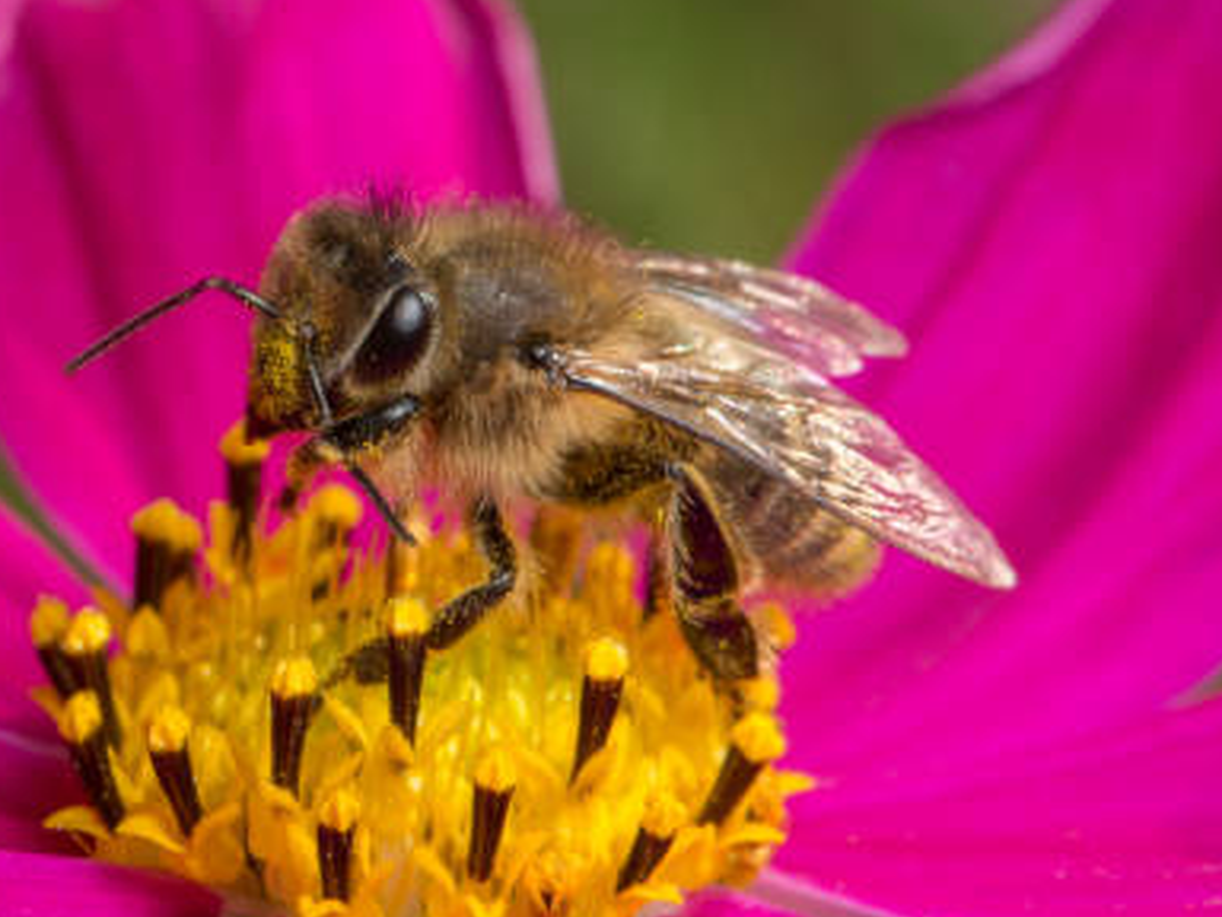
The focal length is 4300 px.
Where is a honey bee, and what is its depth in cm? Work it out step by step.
Pixel: (593, 402)
Endpoints: (141, 313), (1013, 574)
Span in the image = sqrt((1013 - 141)^2 + (574 - 313)^2) = 910 px
True span: about 1.6 cm
Depth = focal length * true span / span in the image = 4300 * 1.6 / 910 = 7.6 cm
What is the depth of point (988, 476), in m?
0.089
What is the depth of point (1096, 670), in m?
0.084
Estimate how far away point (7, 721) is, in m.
0.082
